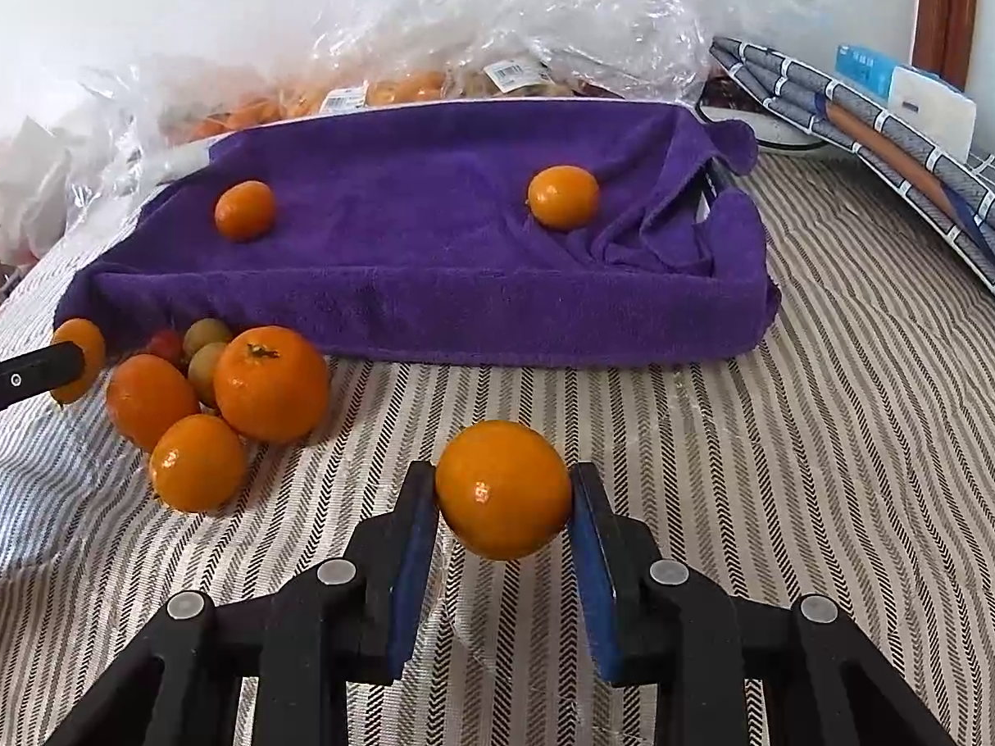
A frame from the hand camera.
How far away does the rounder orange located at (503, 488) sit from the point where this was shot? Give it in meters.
Measured from the camera, the rounder orange located at (503, 488) is 0.100 meters away.
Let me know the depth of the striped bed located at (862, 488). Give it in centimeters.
In this image, the depth of the striped bed located at (862, 488) is roughly 13.3 centimeters.
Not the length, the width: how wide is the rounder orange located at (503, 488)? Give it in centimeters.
Edge to edge, the rounder orange located at (503, 488) spans 2.9 centimeters.
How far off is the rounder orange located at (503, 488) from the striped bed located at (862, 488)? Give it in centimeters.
The distance separating the striped bed located at (862, 488) and the rounder orange located at (503, 488) is roughly 12.7 centimeters.
